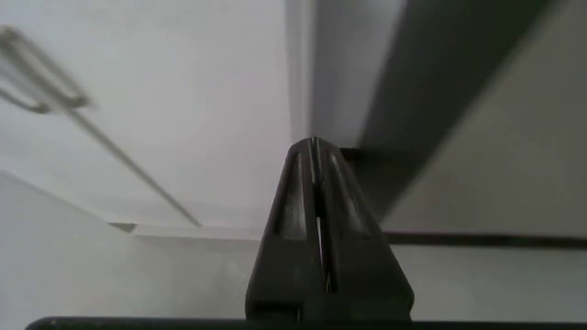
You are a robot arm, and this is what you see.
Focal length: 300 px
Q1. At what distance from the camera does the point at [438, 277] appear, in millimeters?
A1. 924

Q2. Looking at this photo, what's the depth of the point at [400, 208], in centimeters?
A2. 66.8

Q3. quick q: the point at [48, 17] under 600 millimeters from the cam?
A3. Yes

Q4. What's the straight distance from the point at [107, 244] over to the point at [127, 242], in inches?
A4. 2.5

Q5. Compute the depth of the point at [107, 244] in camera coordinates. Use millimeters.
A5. 1001

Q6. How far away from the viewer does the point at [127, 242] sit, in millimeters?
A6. 1003

